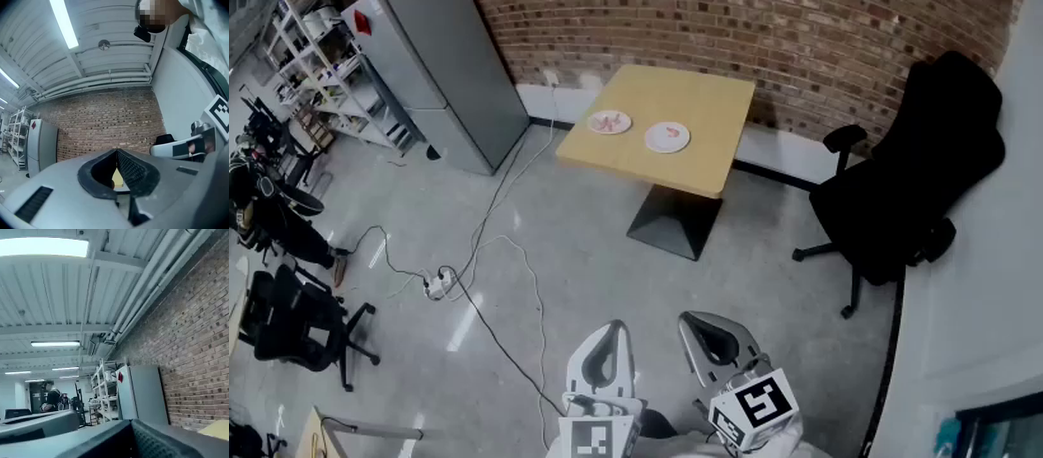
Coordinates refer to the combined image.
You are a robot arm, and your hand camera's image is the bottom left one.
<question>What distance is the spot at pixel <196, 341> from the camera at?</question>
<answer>Approx. 4 feet</answer>
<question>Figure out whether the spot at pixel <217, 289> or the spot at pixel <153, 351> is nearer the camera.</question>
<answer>The spot at pixel <217, 289></answer>
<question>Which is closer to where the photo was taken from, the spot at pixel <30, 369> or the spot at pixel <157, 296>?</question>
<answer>The spot at pixel <157, 296></answer>
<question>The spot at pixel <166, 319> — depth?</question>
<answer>Approx. 6 feet</answer>
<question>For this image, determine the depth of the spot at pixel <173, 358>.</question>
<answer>Approx. 6 feet</answer>
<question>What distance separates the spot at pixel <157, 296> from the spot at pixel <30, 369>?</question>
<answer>Approx. 14 feet</answer>
